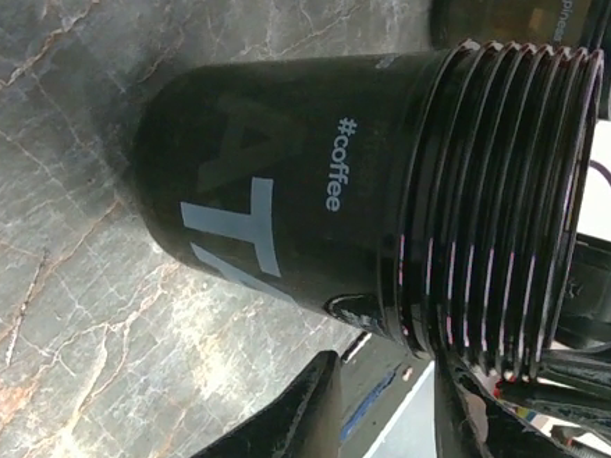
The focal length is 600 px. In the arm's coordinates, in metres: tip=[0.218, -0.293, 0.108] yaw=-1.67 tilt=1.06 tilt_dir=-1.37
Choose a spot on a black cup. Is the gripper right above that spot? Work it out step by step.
Black cup: at (359, 183)
Going straight down, the gripper lands at: (110, 252)
Offset right in the picture ≈ 0.010 m
Offset up in the picture ≈ 0.041 m
Picture right, in the arm's axes = (cos(yaw), sin(yaw)) = (cos(-1.67), sin(-1.67)) = (-0.099, -0.995)
Picture up, in the arm's axes = (-sin(yaw), cos(yaw)) = (0.995, -0.099)
Move = offset right · picture right + offset up · picture up = 0.010 · (-0.099, -0.995) + 0.041 · (0.995, -0.099) = (0.040, -0.014) m
New position = tip + move = (0.218, -0.293) + (0.040, -0.014) = (0.258, -0.307) m
Distance to move = √(0.040² + (-0.014)²) = 0.042 m
Lined up (within 0.02 m)? 0.042 ≥ 0.02, so no
